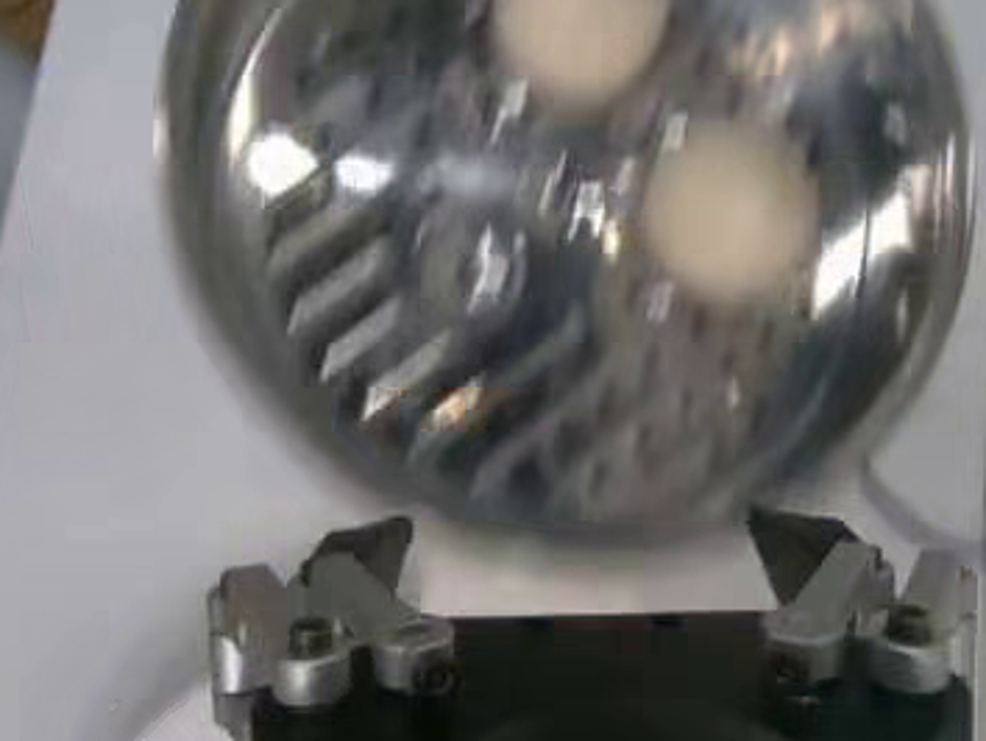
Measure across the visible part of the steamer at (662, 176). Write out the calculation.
Real span ~ 28.8 cm
Edges: (168, 176), (970, 176)
Apparent span = 970 - 168 = 802 px
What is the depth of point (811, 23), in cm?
39.5
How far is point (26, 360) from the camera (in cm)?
48.8
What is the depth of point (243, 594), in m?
0.170
